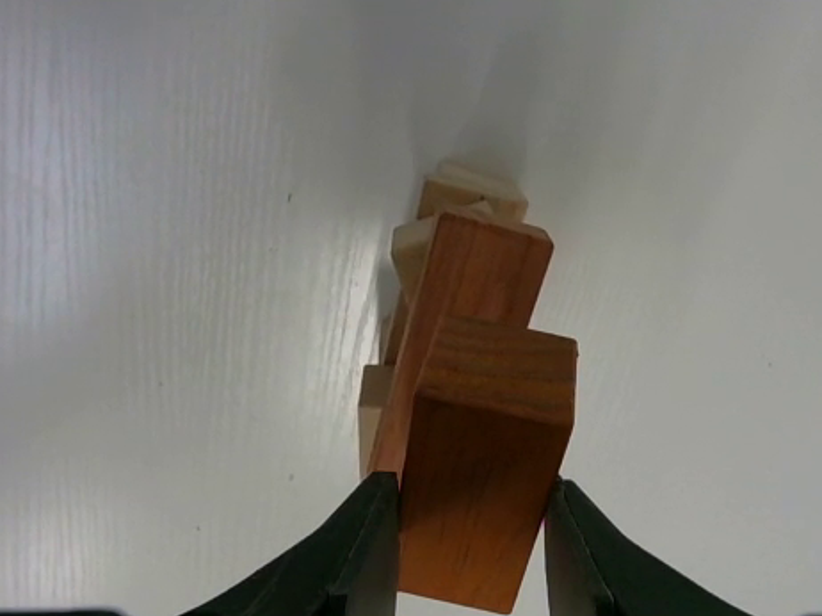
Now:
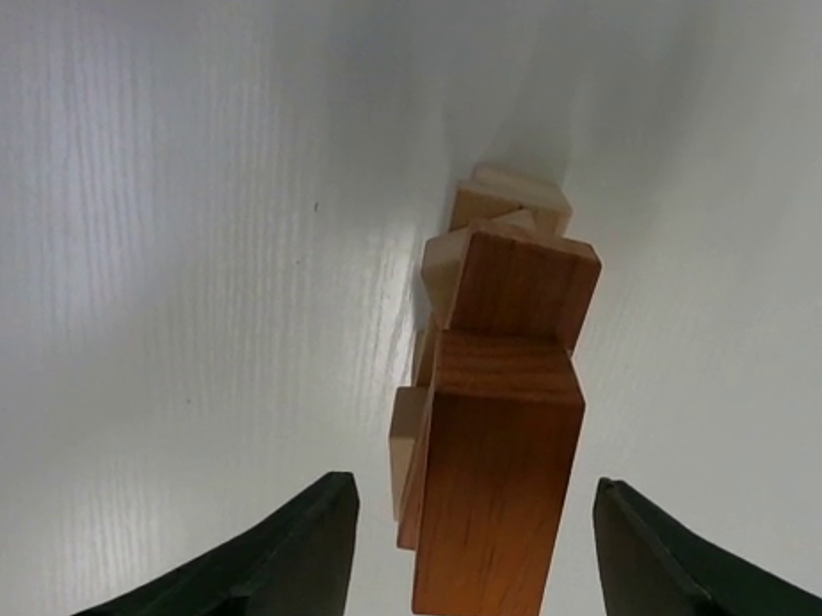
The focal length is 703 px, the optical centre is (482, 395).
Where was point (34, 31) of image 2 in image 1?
[21, 23]
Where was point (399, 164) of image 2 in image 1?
[368, 159]
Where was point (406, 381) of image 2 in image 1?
[372, 362]
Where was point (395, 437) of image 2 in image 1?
[362, 412]
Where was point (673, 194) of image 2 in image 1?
[620, 192]
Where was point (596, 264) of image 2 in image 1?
[549, 244]
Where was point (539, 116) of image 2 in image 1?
[499, 117]
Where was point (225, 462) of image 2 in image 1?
[195, 442]
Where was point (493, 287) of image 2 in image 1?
[457, 264]
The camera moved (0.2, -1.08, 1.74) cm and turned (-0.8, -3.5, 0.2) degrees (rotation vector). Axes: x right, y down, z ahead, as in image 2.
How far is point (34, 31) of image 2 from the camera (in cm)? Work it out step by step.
Match in image 1: (21, 23)
Lens distortion: small
With the camera's turn undone = (21, 23) rotated by (0.8, 3.5, -0.2) degrees = (76, 26)
Parallax in x = 76 - 34 = 42 px
Pixels from centre = 76 - 482 = -406 px
Depth = (focal length · move right - pixels from centre · move ahead) / parallax = (703 · 0.2 - (-406) · 1.74) / 42 = (140.6 - (-706.44)) / 42 = 847.04 / 42 = 20.2 cm
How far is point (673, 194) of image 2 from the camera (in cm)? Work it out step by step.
Match in image 1: (620, 192)
Lens distortion: small
With the camera's turn undone = (620, 192) rotated by (0.8, 3.5, -0.2) degrees = (665, 178)
Parallax in y = 178 - 194 = -16 px
Pixels from centre = 178 - 395 = -217 px
Depth = (focal length · move down - pixels from centre · move ahead) / parallax = (703 · (-1.08) - (-217) · 1.74) / (-16) = (-759.24 - (-377.58)) / (-16) = -381.66 / (-16) = 23.9 cm
